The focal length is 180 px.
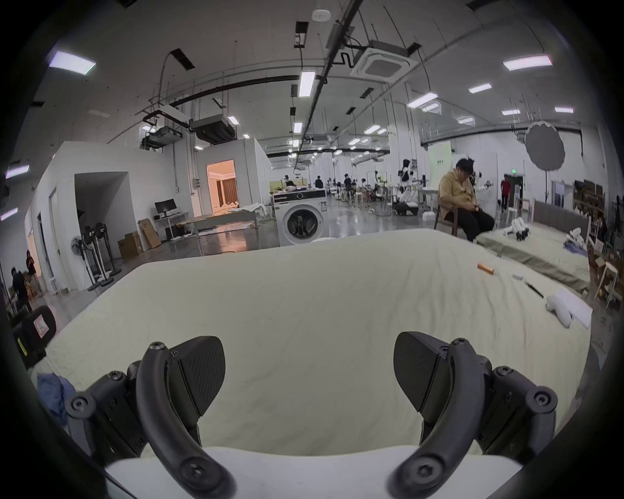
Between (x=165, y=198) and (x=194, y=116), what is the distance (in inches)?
120.81

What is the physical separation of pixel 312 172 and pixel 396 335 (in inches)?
310.38

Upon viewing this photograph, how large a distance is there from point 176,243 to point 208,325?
514.9cm

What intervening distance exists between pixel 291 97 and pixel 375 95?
3684 millimetres

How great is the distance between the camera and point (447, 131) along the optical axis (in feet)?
22.10

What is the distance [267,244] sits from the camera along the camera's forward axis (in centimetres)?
312.0

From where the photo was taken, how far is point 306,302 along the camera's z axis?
48.0cm

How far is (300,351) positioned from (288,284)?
27.4 centimetres

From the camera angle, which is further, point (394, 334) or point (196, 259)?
point (196, 259)

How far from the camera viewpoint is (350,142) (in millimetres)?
7318

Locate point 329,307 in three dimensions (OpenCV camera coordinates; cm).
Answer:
(4.3, 14.5, 45.1)

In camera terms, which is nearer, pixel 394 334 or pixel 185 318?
pixel 394 334

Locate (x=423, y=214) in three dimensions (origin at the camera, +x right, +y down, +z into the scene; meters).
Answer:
(2.621, -0.837, 3.783)

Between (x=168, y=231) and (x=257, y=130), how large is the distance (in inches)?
245.87

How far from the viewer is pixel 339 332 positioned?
36.7 cm

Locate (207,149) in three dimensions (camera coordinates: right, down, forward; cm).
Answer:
(-383.3, -370.6, 542.8)

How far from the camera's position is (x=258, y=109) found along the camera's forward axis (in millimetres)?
6837

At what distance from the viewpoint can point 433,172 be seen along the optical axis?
4.43 m

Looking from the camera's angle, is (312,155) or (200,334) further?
(312,155)

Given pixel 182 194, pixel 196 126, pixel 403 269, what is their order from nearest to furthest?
pixel 403 269 → pixel 196 126 → pixel 182 194

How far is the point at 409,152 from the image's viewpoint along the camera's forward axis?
224.70 inches

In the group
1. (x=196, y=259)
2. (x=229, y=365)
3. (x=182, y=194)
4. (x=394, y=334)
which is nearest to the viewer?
(x=229, y=365)

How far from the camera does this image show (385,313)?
15.74 inches
